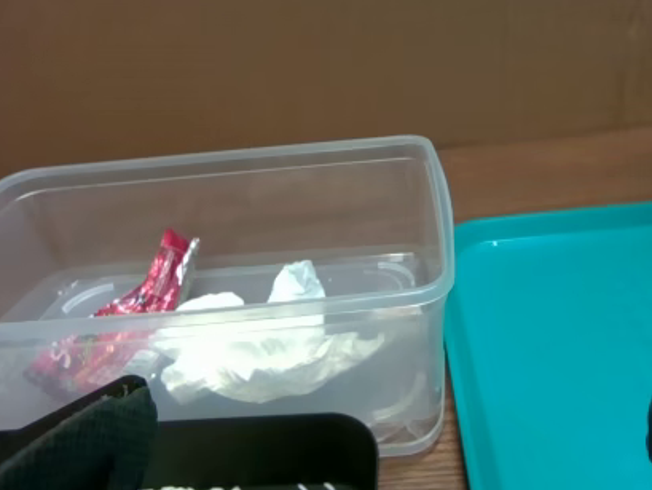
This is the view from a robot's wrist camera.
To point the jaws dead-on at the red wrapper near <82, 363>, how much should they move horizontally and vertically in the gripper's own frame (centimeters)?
14.8 to the left; 9.0 down

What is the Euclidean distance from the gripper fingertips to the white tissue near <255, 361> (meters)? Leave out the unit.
0.167

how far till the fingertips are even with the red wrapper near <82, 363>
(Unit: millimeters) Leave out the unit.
112

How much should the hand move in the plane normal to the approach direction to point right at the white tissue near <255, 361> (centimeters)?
7.0 to the left; 9.4 down

